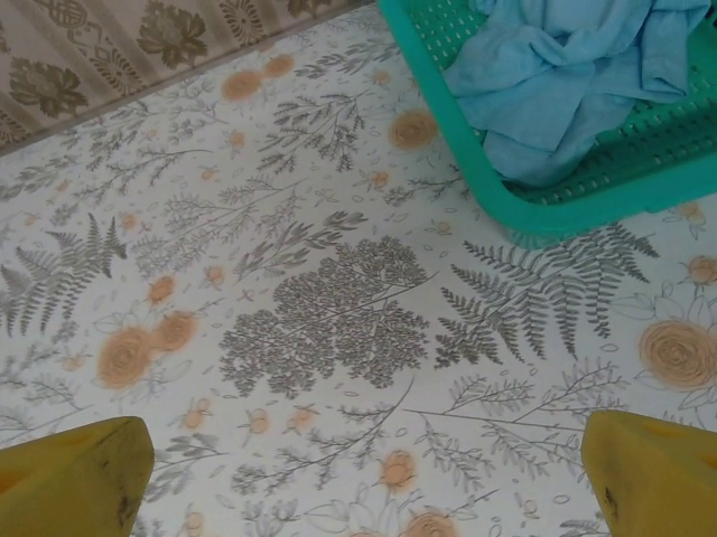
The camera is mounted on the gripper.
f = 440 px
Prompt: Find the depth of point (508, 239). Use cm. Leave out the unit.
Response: 29.8

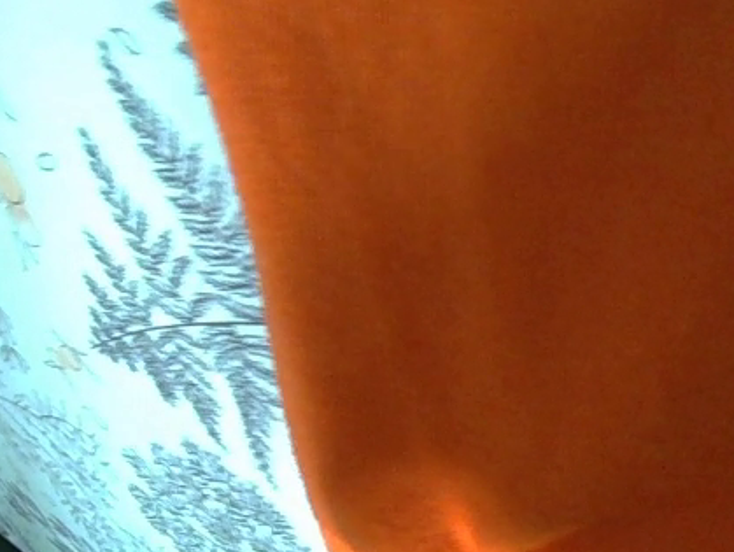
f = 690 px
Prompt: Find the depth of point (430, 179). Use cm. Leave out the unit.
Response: 7.2

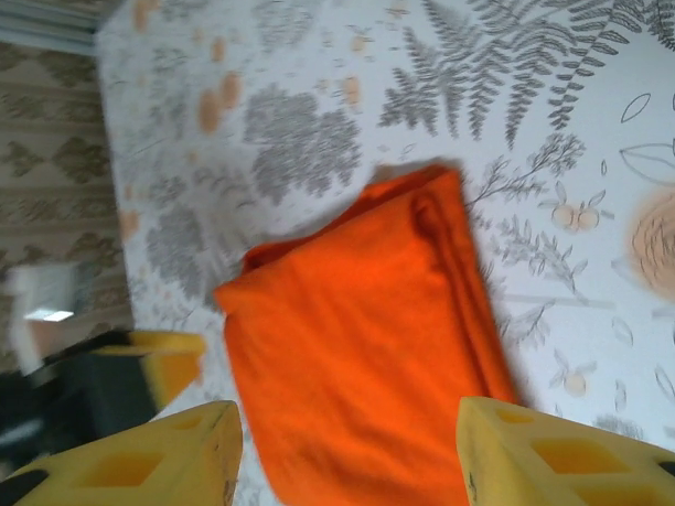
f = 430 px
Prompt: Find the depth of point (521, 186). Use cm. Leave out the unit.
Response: 20.1

